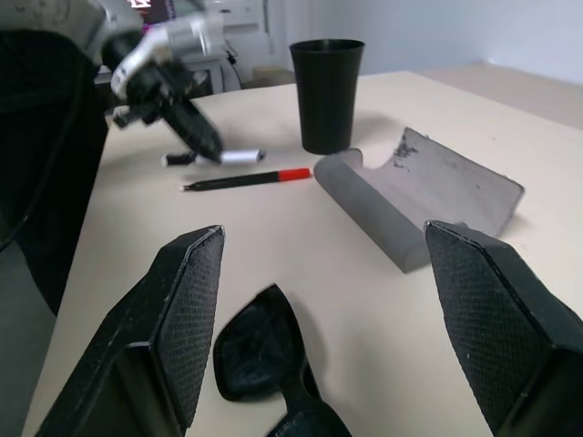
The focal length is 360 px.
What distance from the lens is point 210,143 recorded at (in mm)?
379

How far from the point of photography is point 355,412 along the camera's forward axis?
0.583ft

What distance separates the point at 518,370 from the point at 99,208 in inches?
14.76

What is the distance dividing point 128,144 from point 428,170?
39.5cm

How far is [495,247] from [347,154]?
29.8 centimetres

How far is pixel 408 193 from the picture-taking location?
0.341 m

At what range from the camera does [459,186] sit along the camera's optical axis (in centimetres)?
30.9

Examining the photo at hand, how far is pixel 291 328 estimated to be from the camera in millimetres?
200

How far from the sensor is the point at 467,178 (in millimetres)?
300

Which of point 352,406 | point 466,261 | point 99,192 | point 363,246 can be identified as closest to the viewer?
point 466,261

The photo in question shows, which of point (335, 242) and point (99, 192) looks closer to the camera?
point (335, 242)

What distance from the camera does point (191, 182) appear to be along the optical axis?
386 millimetres

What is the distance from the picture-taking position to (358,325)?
221mm

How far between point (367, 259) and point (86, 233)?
0.252 metres

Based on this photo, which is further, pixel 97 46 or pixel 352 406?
pixel 97 46

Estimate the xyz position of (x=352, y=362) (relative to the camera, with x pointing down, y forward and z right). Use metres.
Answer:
(0.081, 0.201, 0.037)

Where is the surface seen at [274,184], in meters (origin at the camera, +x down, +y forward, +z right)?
(-0.035, 0.377, -0.013)

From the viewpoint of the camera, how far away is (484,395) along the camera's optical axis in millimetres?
71

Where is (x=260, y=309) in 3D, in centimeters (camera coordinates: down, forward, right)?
(5.4, 21.4, -1.6)

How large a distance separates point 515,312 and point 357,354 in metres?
0.155

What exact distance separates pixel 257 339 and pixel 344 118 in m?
0.296

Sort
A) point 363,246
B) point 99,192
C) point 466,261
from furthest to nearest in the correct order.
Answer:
point 99,192 > point 363,246 > point 466,261

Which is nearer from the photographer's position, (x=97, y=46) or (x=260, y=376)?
(x=260, y=376)
